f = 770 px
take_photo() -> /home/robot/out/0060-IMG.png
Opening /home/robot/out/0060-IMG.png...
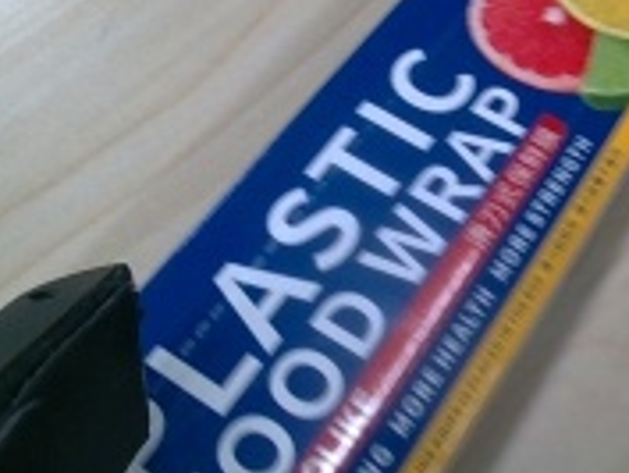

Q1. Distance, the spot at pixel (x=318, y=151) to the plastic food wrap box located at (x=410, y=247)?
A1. That's roughly 2.6 cm.

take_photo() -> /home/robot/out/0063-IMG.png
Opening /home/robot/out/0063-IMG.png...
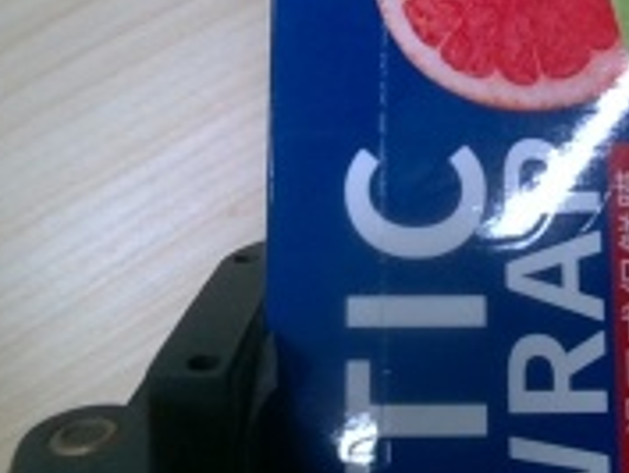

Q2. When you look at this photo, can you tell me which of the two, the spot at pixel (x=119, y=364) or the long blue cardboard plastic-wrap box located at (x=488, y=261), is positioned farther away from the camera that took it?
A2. The spot at pixel (x=119, y=364) is farther.

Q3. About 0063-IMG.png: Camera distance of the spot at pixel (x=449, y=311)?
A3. Looks like 8.1 cm.

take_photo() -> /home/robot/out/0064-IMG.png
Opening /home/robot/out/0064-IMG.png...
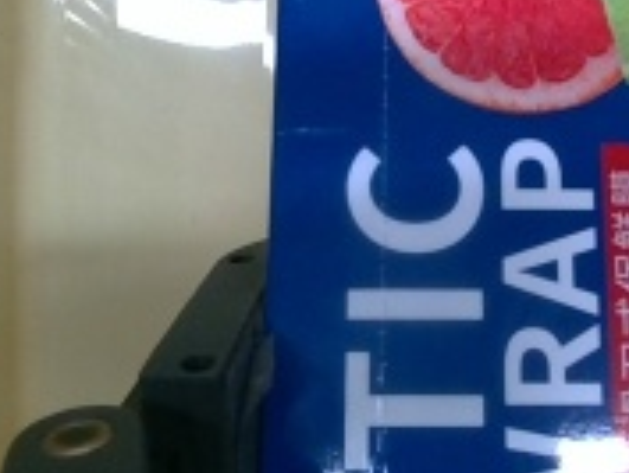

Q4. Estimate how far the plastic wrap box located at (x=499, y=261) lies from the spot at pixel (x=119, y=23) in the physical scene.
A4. 18.1 cm

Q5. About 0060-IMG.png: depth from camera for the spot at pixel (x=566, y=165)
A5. Its depth is about 14.2 cm.

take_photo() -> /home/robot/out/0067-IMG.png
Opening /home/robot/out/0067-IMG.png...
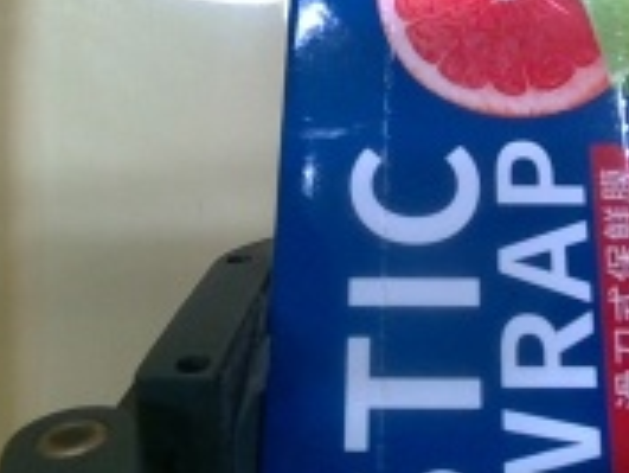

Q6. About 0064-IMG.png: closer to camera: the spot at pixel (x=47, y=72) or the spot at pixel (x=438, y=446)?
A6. Going with the spot at pixel (x=438, y=446).

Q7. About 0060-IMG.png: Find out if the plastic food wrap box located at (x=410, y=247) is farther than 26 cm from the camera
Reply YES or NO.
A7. NO

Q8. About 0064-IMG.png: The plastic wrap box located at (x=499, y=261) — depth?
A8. The depth is 8.1 cm.

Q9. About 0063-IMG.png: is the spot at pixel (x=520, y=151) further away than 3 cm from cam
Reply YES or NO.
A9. YES

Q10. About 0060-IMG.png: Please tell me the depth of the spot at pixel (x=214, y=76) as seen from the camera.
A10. I'd estimate 19.6 cm.

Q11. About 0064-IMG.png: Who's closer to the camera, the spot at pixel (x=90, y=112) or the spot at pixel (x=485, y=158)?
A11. That's the spot at pixel (x=485, y=158).

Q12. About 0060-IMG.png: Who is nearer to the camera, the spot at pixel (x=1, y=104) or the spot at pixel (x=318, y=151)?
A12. That's the spot at pixel (x=318, y=151).

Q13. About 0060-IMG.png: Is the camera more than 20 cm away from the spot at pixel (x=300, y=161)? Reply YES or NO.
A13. NO

